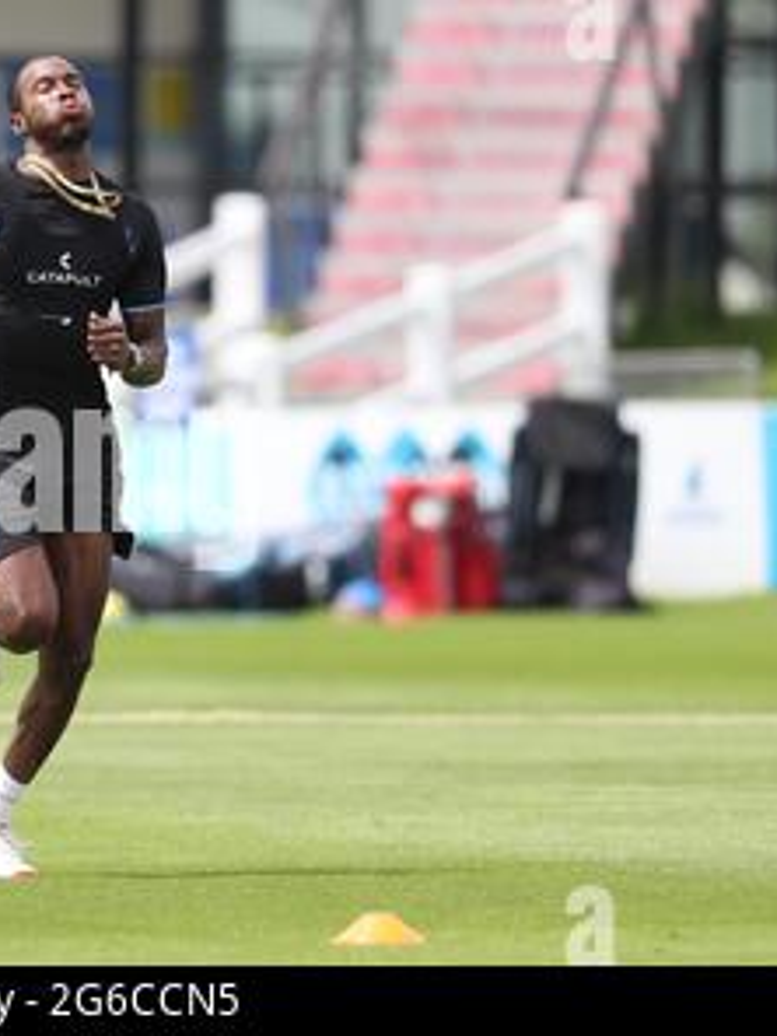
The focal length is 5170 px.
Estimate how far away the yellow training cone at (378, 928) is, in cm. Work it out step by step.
Opposite edges: (334, 937), (424, 937)
Physical size ≈ 22.1 cm
Apparent size = 424 - 334 = 90 px
Depth = focal length * physical size / apparent size = 5170 * 22.1 / 90 = 1269.5 cm
